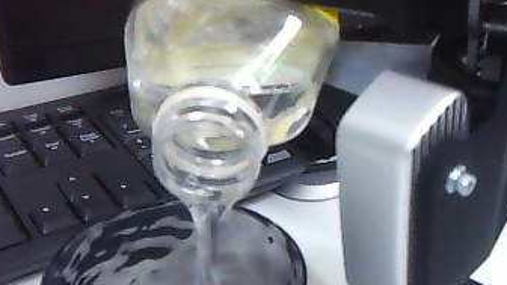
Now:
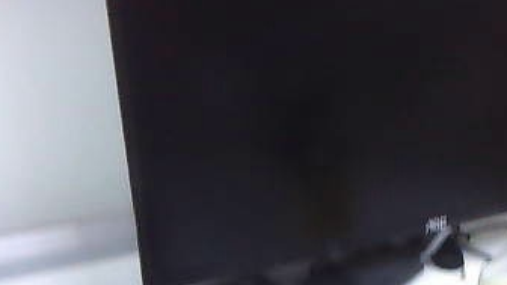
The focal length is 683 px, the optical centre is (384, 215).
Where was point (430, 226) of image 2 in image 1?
hidden
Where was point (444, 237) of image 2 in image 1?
hidden
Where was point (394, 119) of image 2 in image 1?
out of view
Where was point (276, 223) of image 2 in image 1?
out of view
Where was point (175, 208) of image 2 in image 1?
out of view
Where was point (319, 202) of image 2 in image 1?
out of view
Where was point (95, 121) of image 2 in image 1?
out of view
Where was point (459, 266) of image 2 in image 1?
hidden
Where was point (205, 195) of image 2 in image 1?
out of view
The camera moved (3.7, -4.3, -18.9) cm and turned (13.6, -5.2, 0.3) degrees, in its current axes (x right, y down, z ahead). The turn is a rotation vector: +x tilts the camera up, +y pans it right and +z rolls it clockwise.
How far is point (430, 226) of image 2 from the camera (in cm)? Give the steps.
Match in image 1: hidden, so can't triangulate
Depth by eye: about 64.9 cm
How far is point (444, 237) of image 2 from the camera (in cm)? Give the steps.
Match in image 1: hidden, so can't triangulate
Depth by eye: about 76.6 cm
